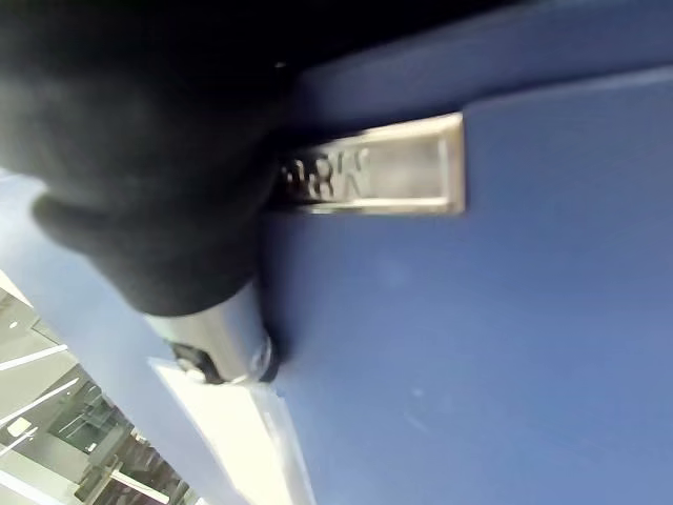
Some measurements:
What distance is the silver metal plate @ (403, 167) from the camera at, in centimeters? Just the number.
6.6
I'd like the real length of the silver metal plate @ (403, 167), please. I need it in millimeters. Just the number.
38
